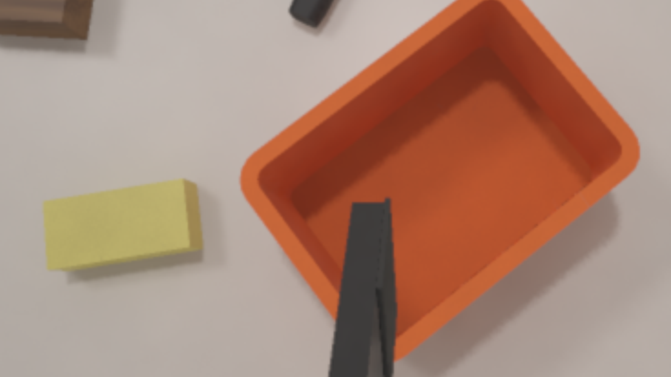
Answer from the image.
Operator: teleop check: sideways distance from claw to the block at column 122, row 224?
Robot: 129 mm left.
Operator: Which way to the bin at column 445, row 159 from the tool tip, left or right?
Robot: Left.
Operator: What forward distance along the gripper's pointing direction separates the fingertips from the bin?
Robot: 152 mm.
